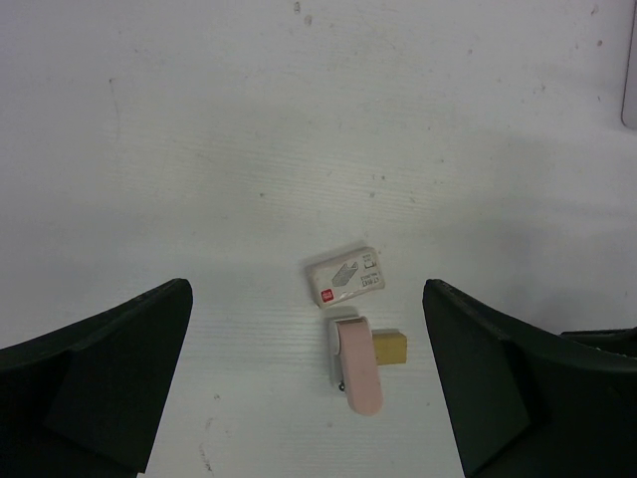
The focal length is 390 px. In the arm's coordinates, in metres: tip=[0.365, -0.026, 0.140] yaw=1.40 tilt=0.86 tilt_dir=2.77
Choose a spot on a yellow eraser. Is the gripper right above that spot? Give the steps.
Yellow eraser: at (390, 344)
Spot straight below the gripper: (269, 257)
Error right in the picture: about 0.092 m
Error up in the picture: about -0.068 m
Picture right, in the arm's axes = (cos(yaw), sin(yaw)) = (cos(1.40), sin(1.40)) = (0.170, 0.985)
Picture up, in the arm's axes = (-sin(yaw), cos(yaw)) = (-0.985, 0.170)
Move = error right * picture right + error up * picture up = 0.092 * (0.170, 0.985) + (-0.068) * (-0.985, 0.170) = (0.083, 0.079) m
Goal = tip + move = (0.365, -0.026) + (0.083, 0.079) = (0.448, 0.053) m
Length of the move = sqrt(0.083^2 + 0.079^2) = 0.115 m
Lined up (within 0.02 m)? 0.115 >= 0.02, so no
